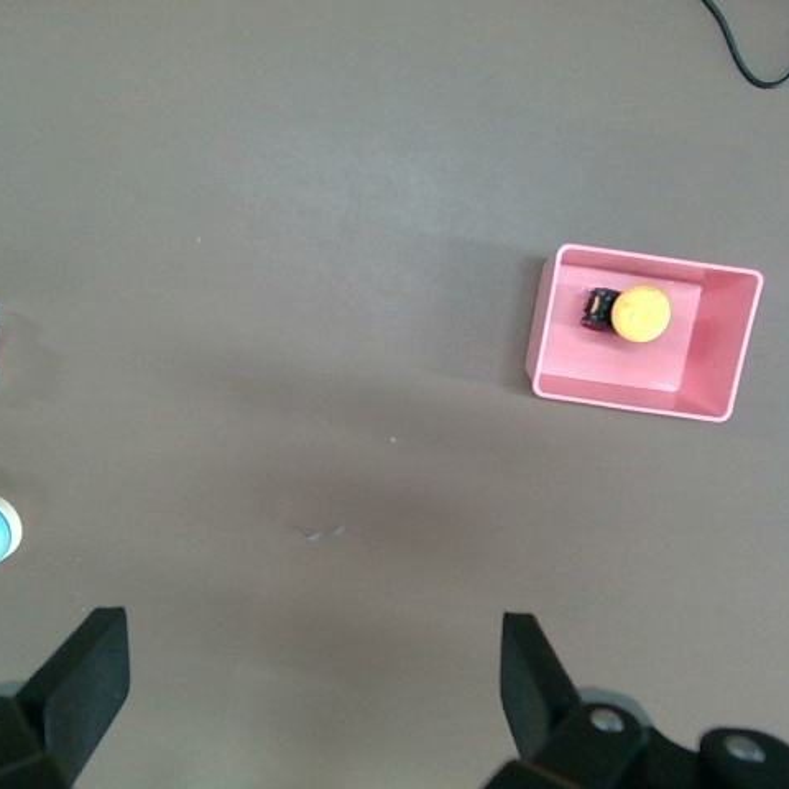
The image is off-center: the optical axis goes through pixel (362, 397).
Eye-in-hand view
Prompt: If the camera's axes are x forward, y left, z up, what are the coordinates of the yellow button relative to the camera, in mm?
Response: [430, -190, 57]

